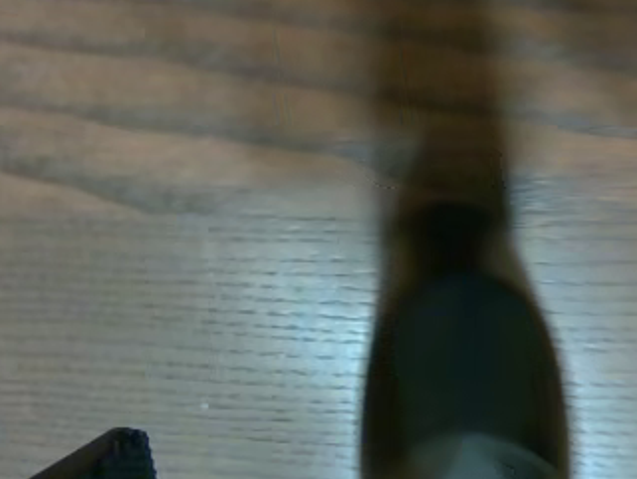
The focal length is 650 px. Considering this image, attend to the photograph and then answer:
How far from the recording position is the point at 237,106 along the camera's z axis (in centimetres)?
15.5

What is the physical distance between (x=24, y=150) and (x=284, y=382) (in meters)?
0.087

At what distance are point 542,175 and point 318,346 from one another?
0.072 metres

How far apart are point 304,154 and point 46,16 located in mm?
66

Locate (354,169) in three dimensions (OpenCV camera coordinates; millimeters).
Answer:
(9, -17, 155)

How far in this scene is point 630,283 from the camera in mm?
153

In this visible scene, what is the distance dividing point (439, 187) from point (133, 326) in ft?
0.291

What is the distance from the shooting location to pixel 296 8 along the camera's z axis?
0.146 meters

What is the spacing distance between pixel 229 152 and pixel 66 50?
4.4 centimetres

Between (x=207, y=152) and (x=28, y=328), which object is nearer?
(x=207, y=152)

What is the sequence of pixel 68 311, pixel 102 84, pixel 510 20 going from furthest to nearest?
pixel 68 311 → pixel 102 84 → pixel 510 20

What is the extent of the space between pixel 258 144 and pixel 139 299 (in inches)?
2.10

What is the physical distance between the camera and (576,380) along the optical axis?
6.44 inches

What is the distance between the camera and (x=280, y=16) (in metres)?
0.147

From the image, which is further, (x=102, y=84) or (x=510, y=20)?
(x=102, y=84)

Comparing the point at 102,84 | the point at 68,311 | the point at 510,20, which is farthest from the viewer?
the point at 68,311

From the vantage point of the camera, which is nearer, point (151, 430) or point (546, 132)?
point (546, 132)

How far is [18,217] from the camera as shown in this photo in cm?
17.4

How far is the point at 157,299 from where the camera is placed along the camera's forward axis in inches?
6.89

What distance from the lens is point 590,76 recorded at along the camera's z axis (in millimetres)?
139

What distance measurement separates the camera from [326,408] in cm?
17.7

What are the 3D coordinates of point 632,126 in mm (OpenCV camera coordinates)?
(73, -26, 141)

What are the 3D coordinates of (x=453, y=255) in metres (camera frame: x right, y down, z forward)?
(0.034, 0.004, 0.158)
